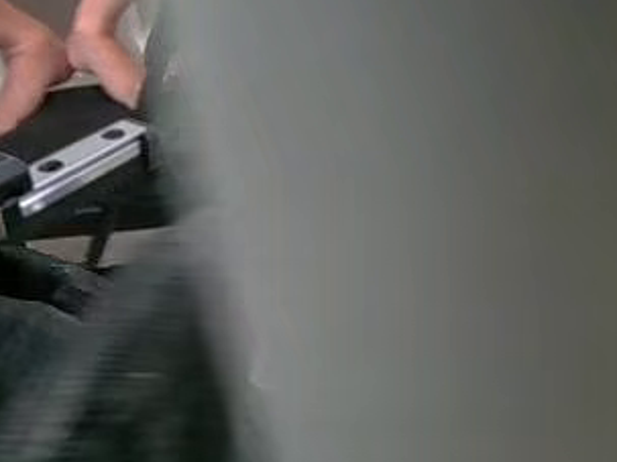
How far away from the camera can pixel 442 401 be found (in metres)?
0.063

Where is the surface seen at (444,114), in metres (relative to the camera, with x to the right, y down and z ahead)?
(0.009, -0.008, 0.053)

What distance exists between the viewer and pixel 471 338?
0.195ft

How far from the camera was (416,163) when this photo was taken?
0.055 meters

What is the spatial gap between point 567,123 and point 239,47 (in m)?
0.023

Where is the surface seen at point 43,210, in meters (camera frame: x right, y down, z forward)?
(-0.054, -0.005, 0.176)

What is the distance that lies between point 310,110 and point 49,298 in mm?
110

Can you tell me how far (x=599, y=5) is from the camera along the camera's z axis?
0.047m

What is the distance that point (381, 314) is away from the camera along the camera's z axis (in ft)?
0.202

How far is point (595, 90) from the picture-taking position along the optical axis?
0.162 ft

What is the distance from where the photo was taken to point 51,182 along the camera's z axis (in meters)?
0.181

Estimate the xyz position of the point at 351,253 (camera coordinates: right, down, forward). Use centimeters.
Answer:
(0.3, 0.2, 6.1)

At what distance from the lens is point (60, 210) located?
18.2cm

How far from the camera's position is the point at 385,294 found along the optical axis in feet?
0.199

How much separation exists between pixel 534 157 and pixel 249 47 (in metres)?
0.021
